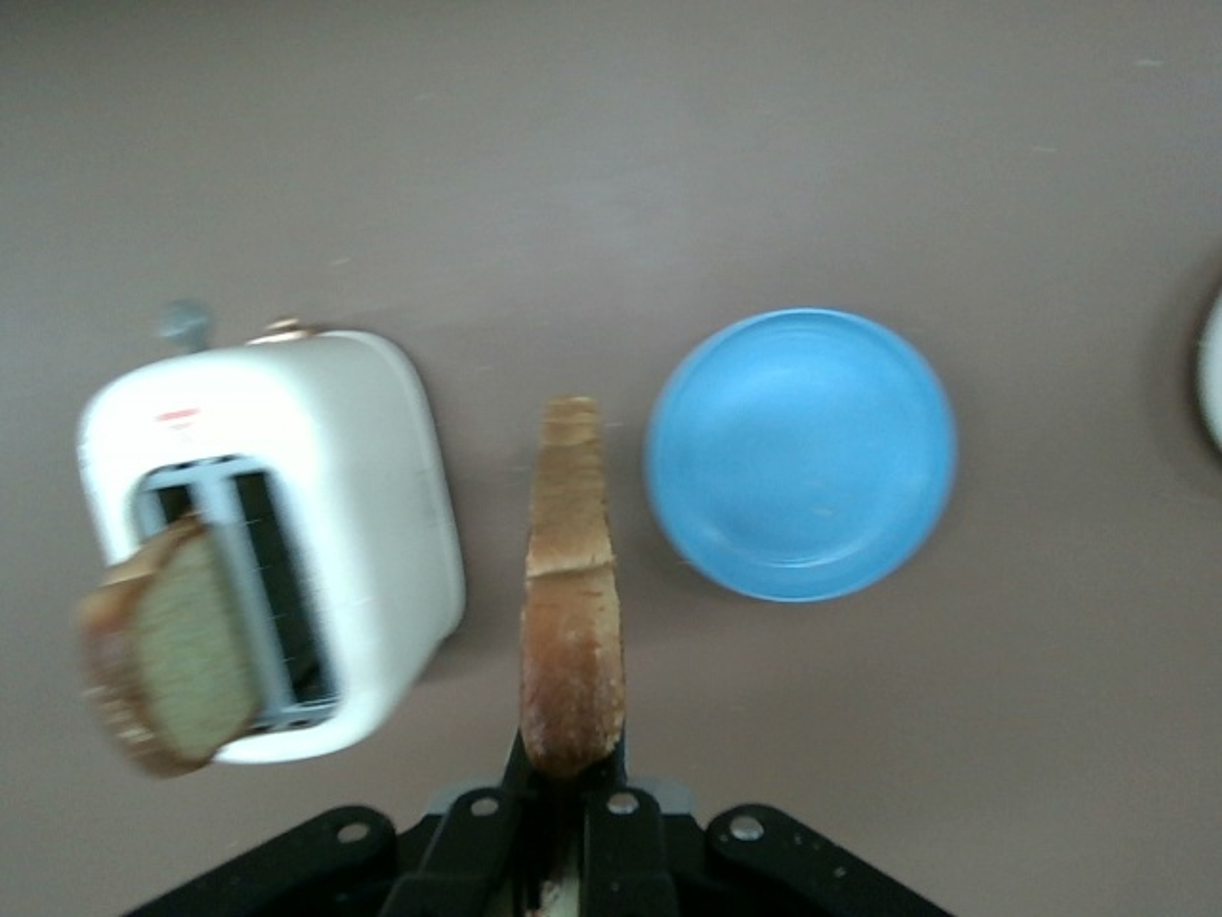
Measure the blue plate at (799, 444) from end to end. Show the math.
Physical span ~ 20.4 cm
Opposite edges: (646, 454), (953, 454)
Span in the image = 953 - 646 = 307 px
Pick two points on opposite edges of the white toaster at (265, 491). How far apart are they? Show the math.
Physical span ~ 21.6 cm
Opposite edges: (235, 348), (322, 753)
Span in the image = sqrt((322 - 235)**2 + (753 - 348)**2) = 414 px
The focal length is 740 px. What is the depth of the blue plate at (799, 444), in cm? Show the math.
Depth = focal length * physical span / span in the image = 740 * 20.4 / 307 = 49.2 cm
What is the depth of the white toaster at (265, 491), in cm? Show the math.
Depth = focal length * physical span / span in the image = 740 * 21.6 / 414 = 38.6 cm
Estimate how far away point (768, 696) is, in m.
0.55
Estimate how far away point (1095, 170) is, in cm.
46.5
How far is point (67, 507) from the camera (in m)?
0.54
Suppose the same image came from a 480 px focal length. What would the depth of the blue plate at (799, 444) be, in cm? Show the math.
Depth = focal length * physical span / span in the image = 480 * 20.4 / 307 = 31.9 cm
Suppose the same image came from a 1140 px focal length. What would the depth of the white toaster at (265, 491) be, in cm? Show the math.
Depth = focal length * physical span / span in the image = 1140 * 21.6 / 414 = 59.5 cm
